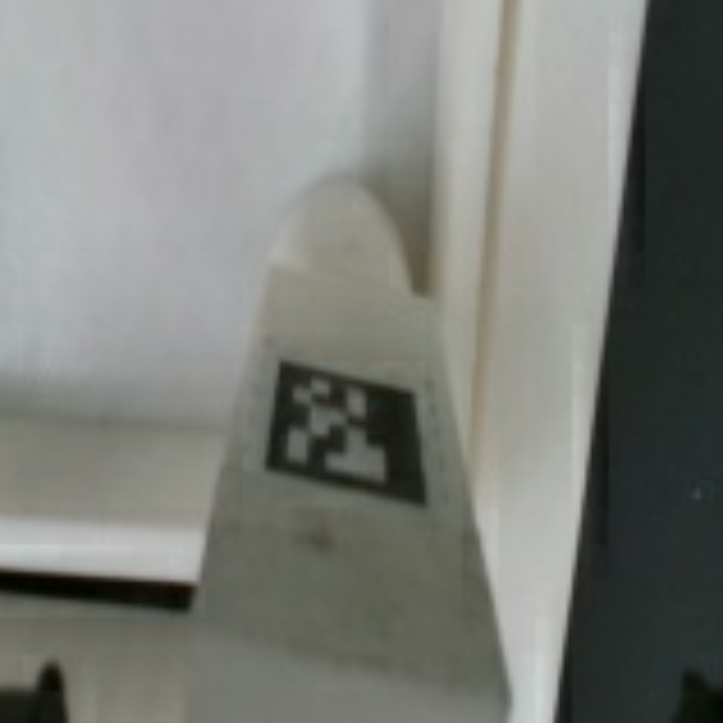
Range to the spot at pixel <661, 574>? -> 184 millimetres, roughly.
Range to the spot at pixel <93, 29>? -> 149 millimetres, roughly.
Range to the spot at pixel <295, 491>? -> 85 millimetres, roughly.
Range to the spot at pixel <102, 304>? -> 163 millimetres, roughly.
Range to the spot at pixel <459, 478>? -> 94 millimetres, roughly.
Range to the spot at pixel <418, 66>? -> 153 millimetres, roughly.
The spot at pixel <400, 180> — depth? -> Looks like 159 millimetres.
